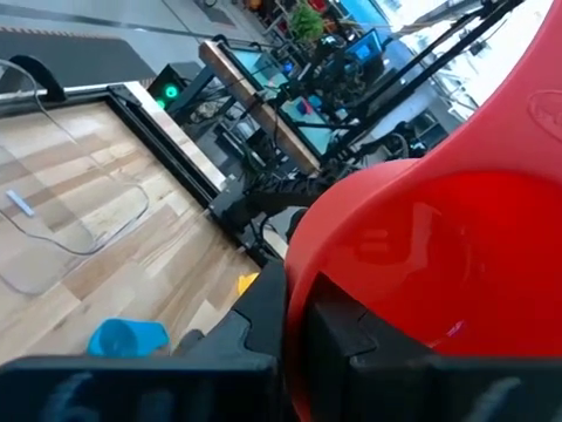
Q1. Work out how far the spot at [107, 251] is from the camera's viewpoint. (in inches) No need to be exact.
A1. 21

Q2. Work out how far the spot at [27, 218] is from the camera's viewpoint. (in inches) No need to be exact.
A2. 18

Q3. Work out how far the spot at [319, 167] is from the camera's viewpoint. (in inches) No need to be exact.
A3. 72

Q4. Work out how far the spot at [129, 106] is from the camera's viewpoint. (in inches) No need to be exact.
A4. 31

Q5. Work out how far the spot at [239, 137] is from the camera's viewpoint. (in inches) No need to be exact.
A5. 107

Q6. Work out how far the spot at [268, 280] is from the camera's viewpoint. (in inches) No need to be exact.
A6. 4

